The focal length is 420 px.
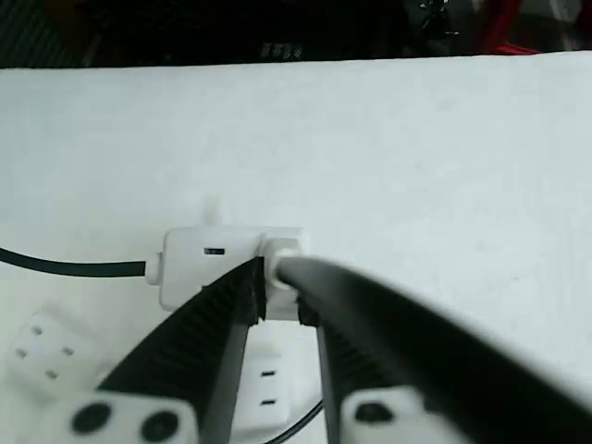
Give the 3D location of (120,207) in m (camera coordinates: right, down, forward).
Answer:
(-0.112, -0.006, 0.277)

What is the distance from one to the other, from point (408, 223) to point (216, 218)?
117mm

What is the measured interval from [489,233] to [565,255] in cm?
3.9

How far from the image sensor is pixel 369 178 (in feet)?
0.87

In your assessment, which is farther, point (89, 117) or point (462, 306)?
point (89, 117)

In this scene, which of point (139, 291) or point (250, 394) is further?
point (139, 291)

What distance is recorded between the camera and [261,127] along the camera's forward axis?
0.29 metres

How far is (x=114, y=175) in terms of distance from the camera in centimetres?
29.1

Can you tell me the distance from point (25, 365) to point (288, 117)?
0.22 metres

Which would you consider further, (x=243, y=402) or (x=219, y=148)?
(x=219, y=148)

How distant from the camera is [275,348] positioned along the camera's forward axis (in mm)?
221

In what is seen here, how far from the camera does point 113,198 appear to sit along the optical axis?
0.28 m

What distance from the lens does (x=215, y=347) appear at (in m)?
0.09

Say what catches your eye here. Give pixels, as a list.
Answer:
- dark cable [74,266]
- white block [208,266]

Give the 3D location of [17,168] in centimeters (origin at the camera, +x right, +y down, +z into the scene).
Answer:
(-19.9, -3.4, 30.7)

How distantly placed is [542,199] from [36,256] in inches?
12.20

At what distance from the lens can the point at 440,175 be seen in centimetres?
26.0

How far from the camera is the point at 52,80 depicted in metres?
0.35
